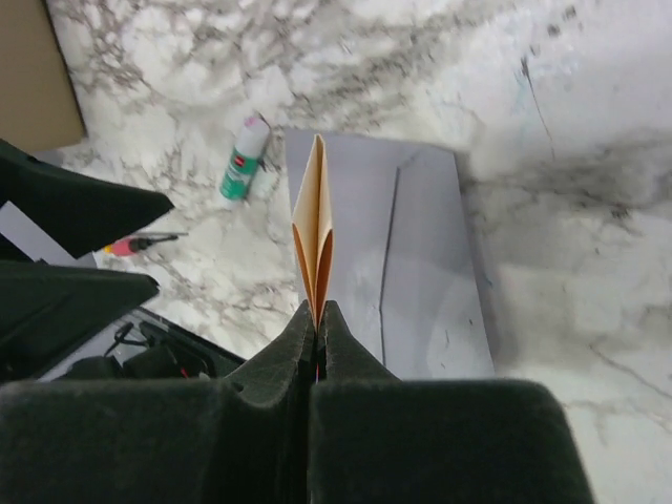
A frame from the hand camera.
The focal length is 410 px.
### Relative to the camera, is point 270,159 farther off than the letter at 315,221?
yes

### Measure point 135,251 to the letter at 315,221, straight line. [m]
0.464

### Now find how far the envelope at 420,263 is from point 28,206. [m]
0.238

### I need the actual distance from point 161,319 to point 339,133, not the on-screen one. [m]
0.447

